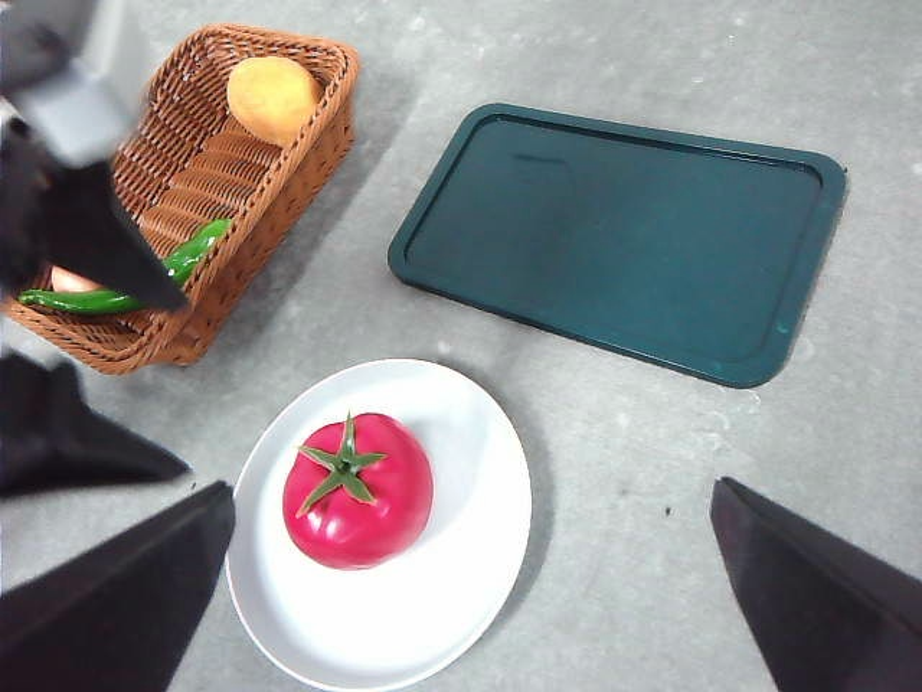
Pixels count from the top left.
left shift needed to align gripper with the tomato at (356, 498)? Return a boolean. true
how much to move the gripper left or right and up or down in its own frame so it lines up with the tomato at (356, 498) It's 5.8 centimeters to the left and 11.5 centimeters down.
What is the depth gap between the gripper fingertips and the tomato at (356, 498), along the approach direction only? 16.8 centimeters ahead.
